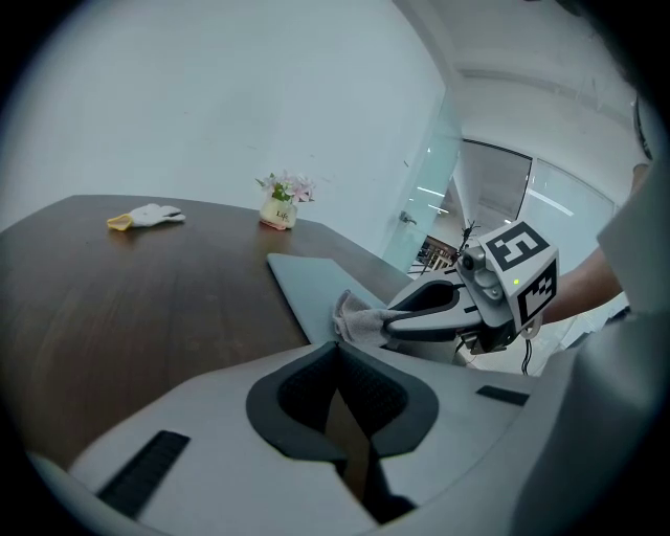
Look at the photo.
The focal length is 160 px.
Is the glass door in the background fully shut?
No, it's standing open.

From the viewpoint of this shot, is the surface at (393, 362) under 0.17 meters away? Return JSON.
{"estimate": true}

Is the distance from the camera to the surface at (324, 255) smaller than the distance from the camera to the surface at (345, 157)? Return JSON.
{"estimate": true}

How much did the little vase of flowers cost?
I can't tell its price from the photo.

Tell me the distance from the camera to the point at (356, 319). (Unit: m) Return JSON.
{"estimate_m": 0.164}

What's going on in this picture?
A gripper with black-and-white square markers presses a greyish cloth onto a flat grey panel at the edge of a dark wooden table, which also holds a white and yellow glove and a small vase of pink flowers, while another gripper's jaws fill the foreground.

